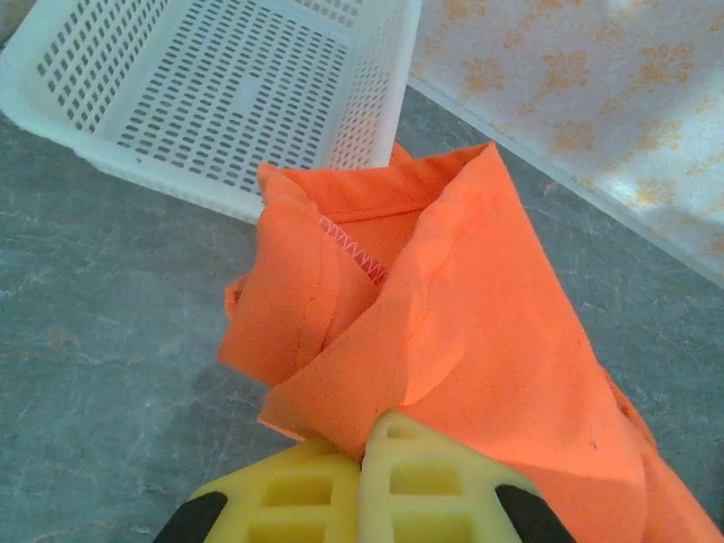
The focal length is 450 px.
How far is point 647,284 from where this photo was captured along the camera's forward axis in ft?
1.910

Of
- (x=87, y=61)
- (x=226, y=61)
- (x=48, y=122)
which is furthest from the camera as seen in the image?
(x=226, y=61)

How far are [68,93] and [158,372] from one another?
8.80 inches

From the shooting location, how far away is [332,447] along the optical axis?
7.8 cm

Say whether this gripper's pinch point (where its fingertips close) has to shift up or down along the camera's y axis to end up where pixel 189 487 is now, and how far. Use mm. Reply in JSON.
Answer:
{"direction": "down", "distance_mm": 125}

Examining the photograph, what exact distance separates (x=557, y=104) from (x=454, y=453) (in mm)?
573

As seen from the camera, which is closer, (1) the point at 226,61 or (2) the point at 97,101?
(2) the point at 97,101

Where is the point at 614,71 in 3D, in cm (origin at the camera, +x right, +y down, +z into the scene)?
(28.4, -22.1, 48.5)

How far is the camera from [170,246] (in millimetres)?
381

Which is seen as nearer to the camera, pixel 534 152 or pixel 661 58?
pixel 661 58

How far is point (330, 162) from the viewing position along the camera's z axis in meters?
0.443

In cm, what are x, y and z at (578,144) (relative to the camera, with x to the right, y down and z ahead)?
(28.9, -16.7, 57.5)

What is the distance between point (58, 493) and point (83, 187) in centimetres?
23.5

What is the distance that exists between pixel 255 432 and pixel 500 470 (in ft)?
1.059

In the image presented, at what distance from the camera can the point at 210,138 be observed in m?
0.423

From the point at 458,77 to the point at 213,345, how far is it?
17.23 inches

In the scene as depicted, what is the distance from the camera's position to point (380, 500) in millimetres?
60

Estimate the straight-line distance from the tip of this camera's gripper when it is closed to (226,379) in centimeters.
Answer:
29.4

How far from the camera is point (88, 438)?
0.317 meters

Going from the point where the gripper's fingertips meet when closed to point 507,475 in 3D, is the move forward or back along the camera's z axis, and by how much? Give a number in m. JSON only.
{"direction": "back", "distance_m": 0.028}

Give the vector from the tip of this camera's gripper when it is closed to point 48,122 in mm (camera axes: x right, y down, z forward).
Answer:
(-196, -130, 185)

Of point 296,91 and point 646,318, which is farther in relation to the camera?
point 646,318

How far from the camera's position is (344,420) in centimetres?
8.2

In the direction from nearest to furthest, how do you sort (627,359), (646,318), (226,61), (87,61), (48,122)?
(48,122) < (87,61) < (226,61) < (627,359) < (646,318)

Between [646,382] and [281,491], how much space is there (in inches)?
23.04

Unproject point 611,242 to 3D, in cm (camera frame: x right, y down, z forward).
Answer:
(33.7, -4.0, 58.4)

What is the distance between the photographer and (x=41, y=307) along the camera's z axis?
333 mm
